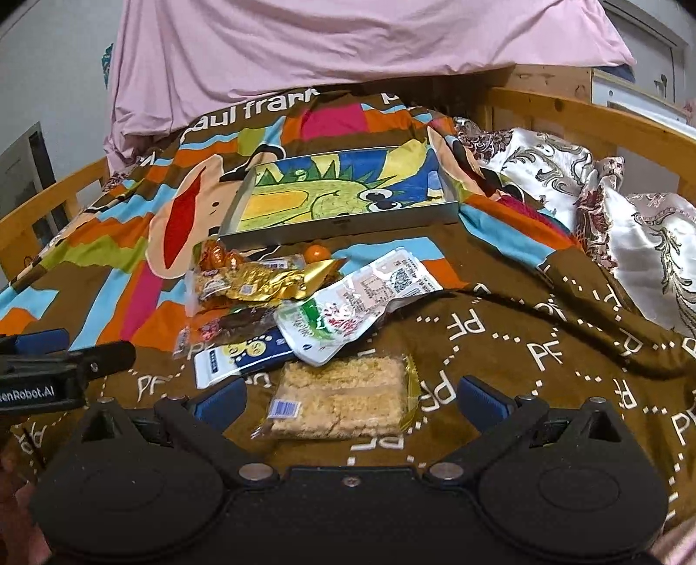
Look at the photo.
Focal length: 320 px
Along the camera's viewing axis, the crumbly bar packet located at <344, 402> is twenty-one centimetres out.
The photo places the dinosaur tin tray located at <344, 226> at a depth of forty-three centimetres.
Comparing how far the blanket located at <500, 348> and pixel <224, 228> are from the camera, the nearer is the blanket located at <500, 348>.
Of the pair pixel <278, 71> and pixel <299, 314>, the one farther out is pixel <278, 71>.
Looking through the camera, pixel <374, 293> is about thirty centimetres away.
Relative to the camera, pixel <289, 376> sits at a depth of twenty-four centimetres.
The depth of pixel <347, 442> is nineteen centimetres.
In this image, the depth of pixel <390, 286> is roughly thirty-one centimetres.
